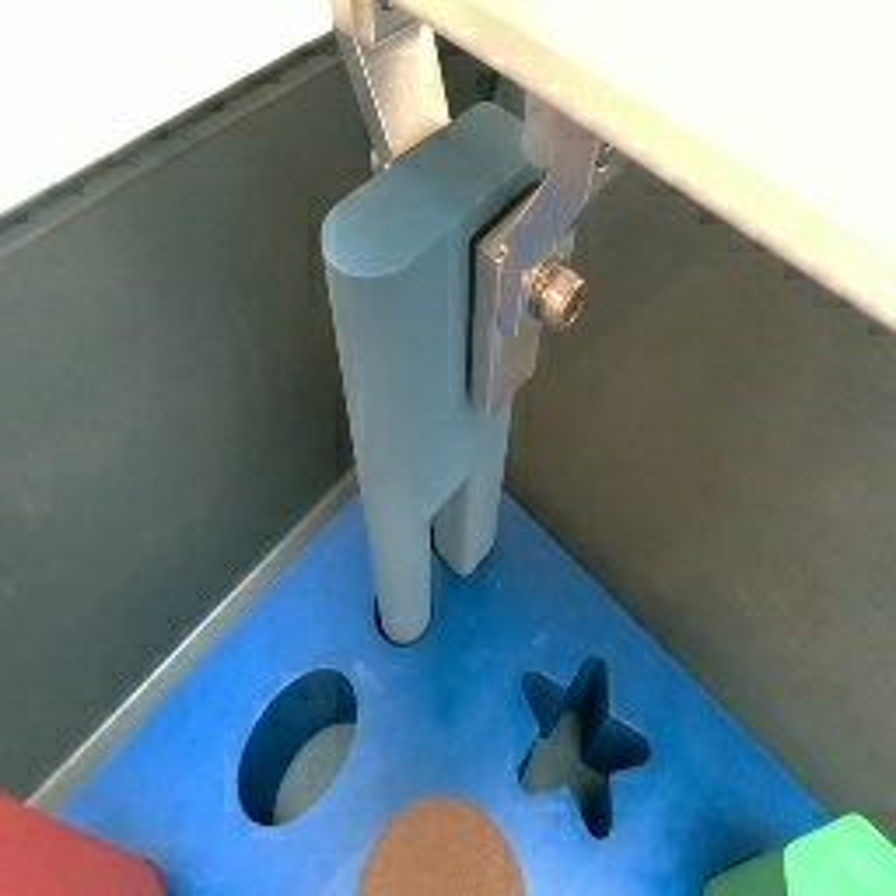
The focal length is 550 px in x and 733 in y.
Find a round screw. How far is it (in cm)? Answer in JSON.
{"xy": [554, 292], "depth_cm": 11.4}
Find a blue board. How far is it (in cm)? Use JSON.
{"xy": [449, 715], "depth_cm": 19.1}
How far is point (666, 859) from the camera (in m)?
0.170
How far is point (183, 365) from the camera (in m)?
0.220
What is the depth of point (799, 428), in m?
0.212
